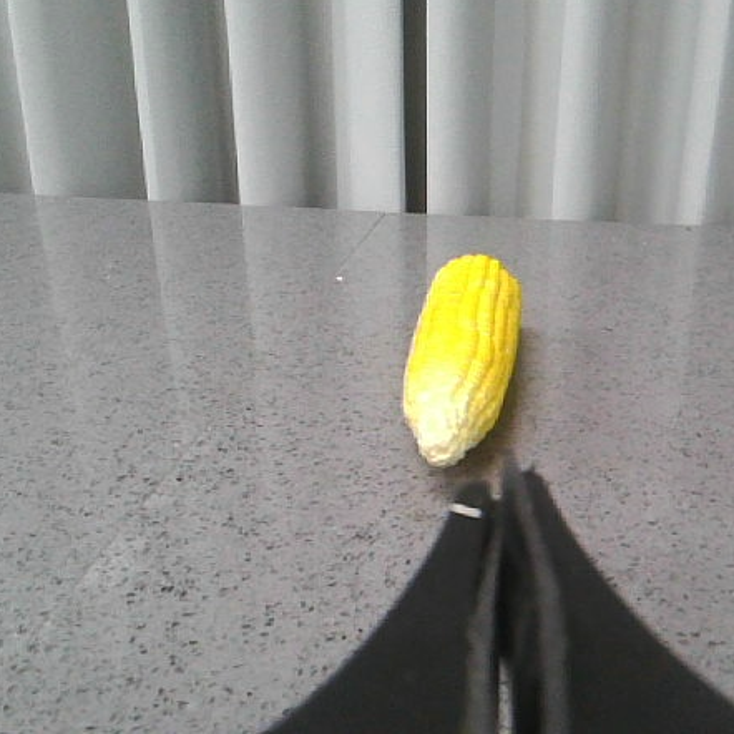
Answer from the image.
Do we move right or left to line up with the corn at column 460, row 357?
left

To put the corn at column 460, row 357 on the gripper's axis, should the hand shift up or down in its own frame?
down

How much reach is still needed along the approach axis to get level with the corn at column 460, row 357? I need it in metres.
0.21

